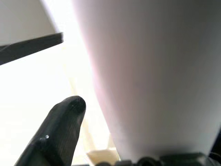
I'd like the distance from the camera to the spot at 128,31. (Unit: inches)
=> Estimated at 2.8 in.
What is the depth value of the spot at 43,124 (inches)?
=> It's roughly 2.8 in from the lens.
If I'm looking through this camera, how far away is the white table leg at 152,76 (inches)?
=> About 3.6 in.
